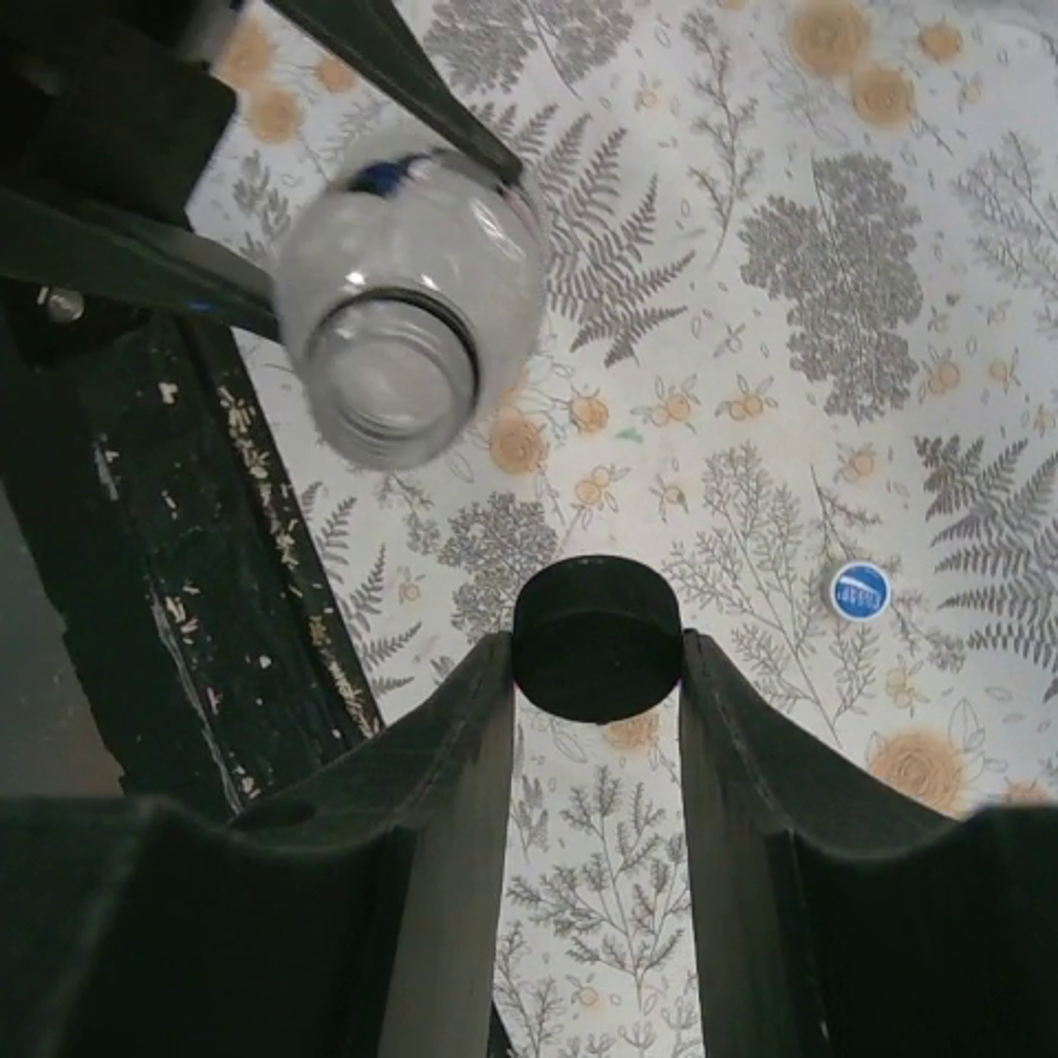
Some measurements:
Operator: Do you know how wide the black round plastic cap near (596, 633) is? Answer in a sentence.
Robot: In reality, the black round plastic cap near (596, 633) is 2.7 centimetres wide.
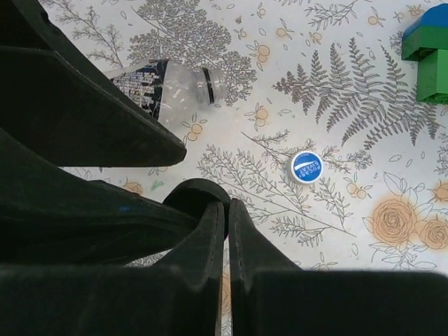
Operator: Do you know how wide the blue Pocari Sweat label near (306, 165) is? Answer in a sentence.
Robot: In reality, the blue Pocari Sweat label near (306, 165) is 2.5 centimetres wide.
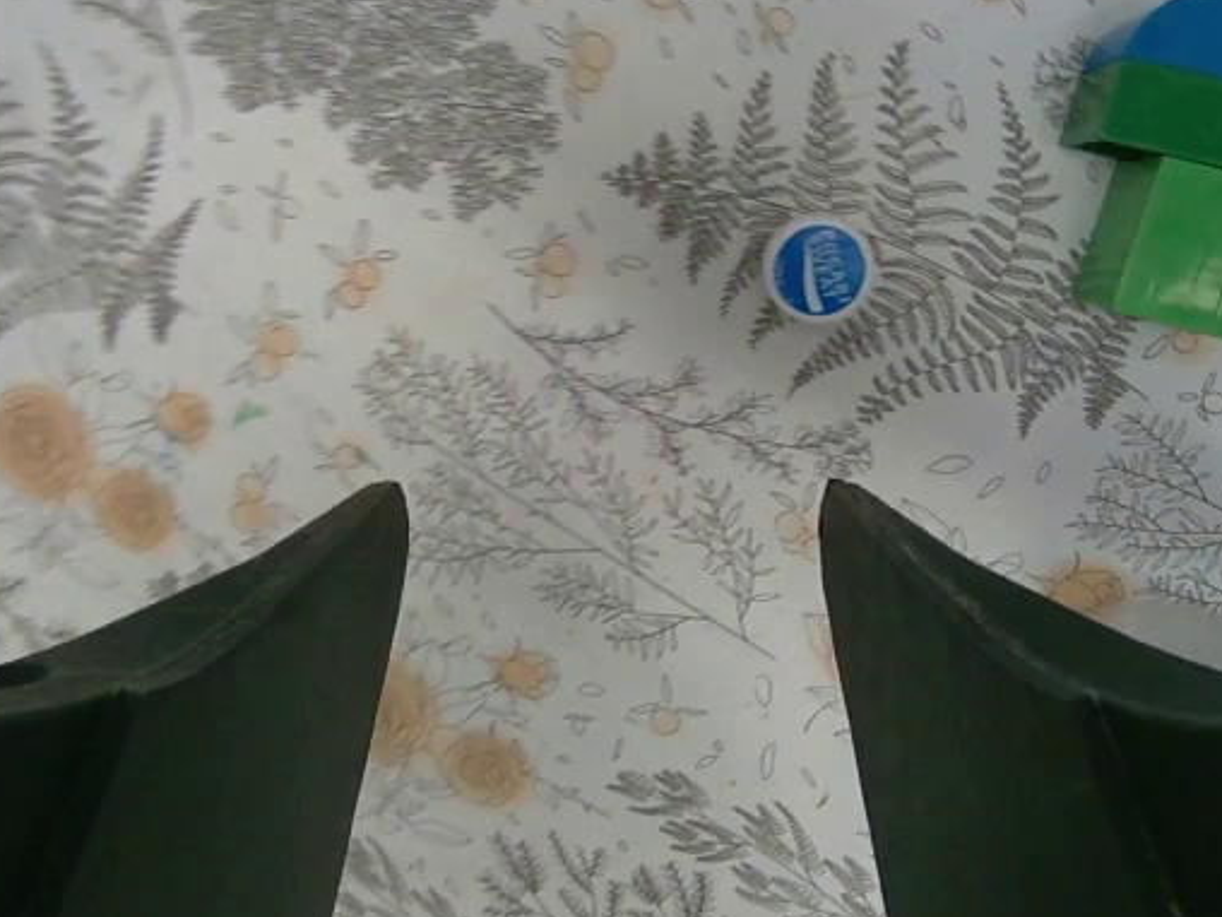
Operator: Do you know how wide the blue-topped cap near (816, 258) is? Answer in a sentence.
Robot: In reality, the blue-topped cap near (816, 258) is 2.9 centimetres wide.
